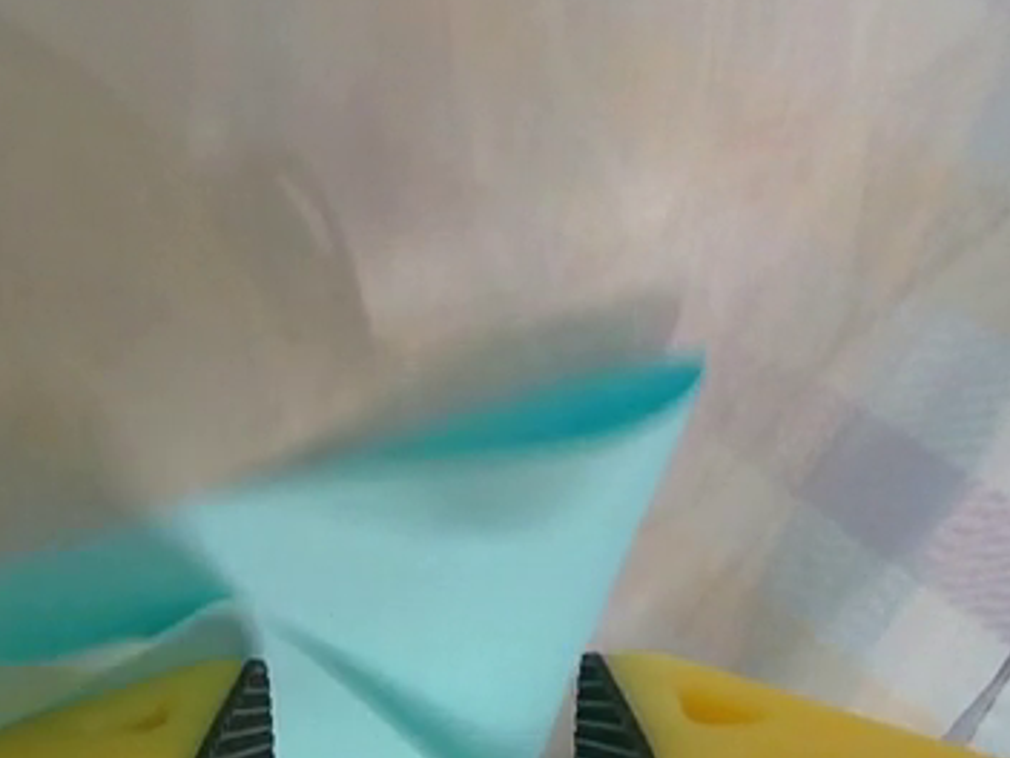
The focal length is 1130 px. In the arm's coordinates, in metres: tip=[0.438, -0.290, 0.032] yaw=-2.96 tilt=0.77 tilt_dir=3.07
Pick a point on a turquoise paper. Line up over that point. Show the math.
Turquoise paper: pixel (414, 578)
Spot straight below the gripper: (338, 631)
Gap right in the image ≈ 0.008 m
Gap up in the image ≈ 0.001 m
Image right, in the arm's axes = (cos(yaw), sin(yaw)) = (cos(-2.96), sin(-2.96)) = (-0.984, -0.181)
Image up, in the arm's axes = (-sin(yaw), cos(yaw)) = (0.181, -0.984)
Move = gap right × image right + gap up × image up = 0.008 × (-0.984, -0.181) + 0.001 × (0.181, -0.984) = (-0.008, -0.002) m
New position = tip + move = (0.438, -0.290) + (-0.008, -0.002) = (0.430, -0.292) m
Length of the move = √((-0.008)² + (-0.002)²) = 0.008 m
Already lined up (within 0.02 m)? 0.008 < 0.02, so yes
